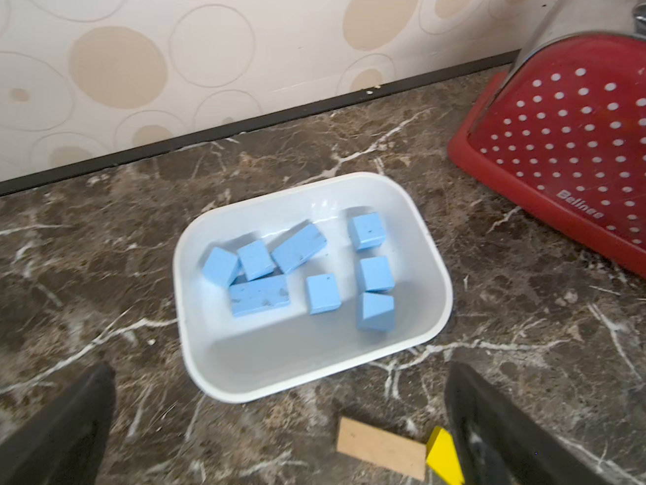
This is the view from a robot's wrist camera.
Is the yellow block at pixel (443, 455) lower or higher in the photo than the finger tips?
The yellow block at pixel (443, 455) is lower in the photo.

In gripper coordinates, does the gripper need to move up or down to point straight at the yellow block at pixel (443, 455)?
In the gripper frame, the vertical direction toward the yellow block at pixel (443, 455) is down.

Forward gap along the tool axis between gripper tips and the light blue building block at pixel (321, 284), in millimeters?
Close to 197 millimeters.

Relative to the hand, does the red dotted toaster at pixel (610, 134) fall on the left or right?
Right, judging by the image.

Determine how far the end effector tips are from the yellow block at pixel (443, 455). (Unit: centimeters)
Looks like 28.2 centimeters.

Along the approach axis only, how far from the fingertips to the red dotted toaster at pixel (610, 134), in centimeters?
21.9 centimeters more.

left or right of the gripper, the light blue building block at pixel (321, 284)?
For the light blue building block at pixel (321, 284), it's right.

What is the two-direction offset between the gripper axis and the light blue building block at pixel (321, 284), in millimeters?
The in-plane displacement from the gripper axis to the light blue building block at pixel (321, 284) amounts to 41 millimeters to the right and 139 millimeters down.

